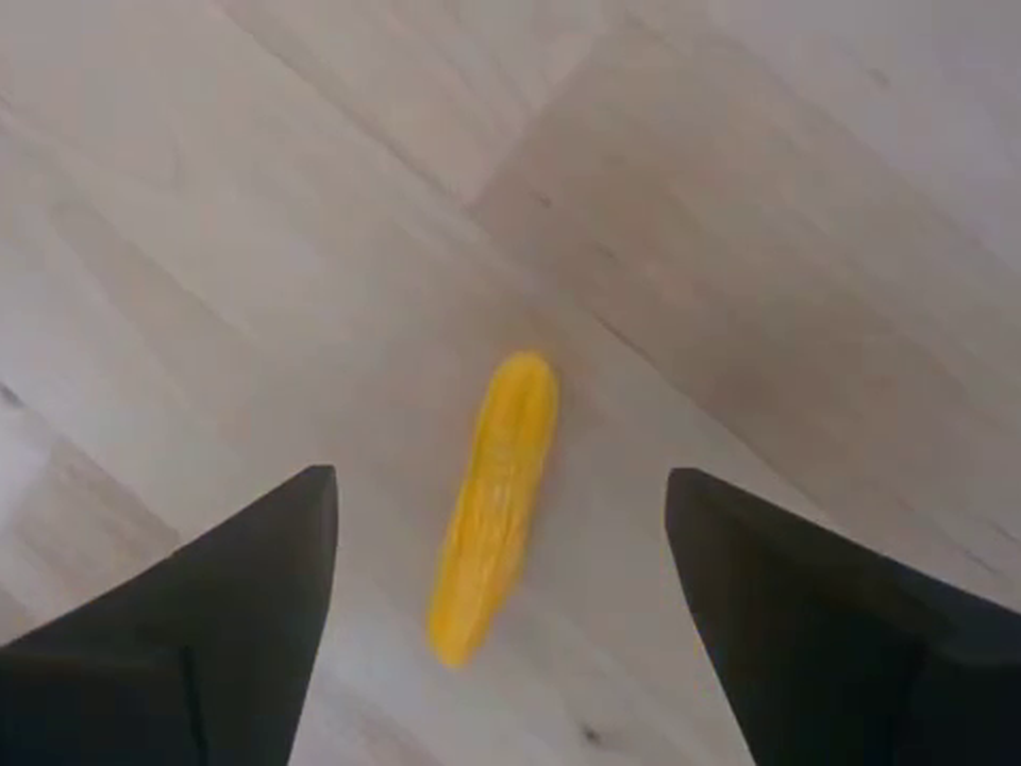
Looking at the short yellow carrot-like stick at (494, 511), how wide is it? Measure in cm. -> 1.3 centimeters.
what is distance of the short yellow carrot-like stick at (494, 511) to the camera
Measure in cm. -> 11.6 centimeters.
